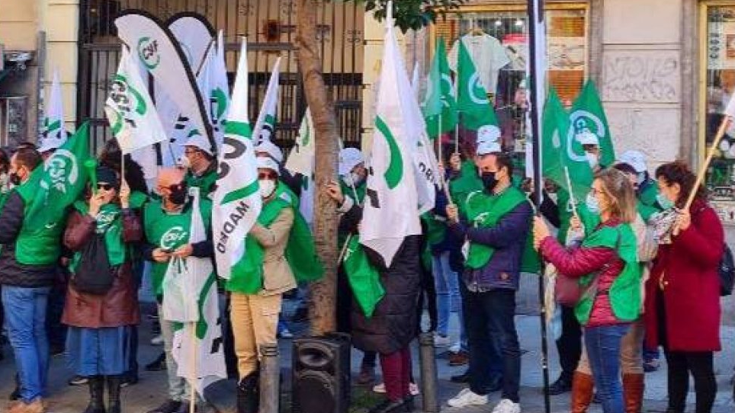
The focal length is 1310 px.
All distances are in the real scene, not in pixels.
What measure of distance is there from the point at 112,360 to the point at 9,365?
7.54 ft

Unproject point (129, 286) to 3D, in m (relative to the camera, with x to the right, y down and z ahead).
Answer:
(-1.59, 0.54, 8.80)

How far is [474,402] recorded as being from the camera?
905 centimetres

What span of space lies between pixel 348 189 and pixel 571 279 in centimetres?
261

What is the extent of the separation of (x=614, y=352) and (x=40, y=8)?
428 inches

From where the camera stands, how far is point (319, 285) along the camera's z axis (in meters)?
8.95

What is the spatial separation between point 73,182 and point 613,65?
645cm

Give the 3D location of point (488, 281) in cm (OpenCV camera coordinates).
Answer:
(78, 49, 854)

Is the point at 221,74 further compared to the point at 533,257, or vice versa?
the point at 221,74

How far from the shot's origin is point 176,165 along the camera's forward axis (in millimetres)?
11118

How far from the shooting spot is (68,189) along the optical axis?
8.75 m

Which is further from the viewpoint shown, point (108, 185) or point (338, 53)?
point (338, 53)

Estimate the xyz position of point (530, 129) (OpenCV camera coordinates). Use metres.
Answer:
(0.95, -0.45, 7.63)

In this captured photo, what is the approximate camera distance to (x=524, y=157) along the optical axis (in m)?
13.5

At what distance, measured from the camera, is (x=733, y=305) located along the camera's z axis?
12.6m

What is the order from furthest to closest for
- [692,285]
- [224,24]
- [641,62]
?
[224,24] > [641,62] > [692,285]

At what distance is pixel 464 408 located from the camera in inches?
354

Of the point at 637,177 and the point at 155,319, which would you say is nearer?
the point at 637,177

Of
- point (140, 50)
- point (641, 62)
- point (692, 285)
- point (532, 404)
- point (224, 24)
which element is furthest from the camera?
point (224, 24)

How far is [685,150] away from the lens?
13001 millimetres

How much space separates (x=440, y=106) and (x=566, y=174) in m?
2.15

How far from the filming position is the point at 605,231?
291 inches

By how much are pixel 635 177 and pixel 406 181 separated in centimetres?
192
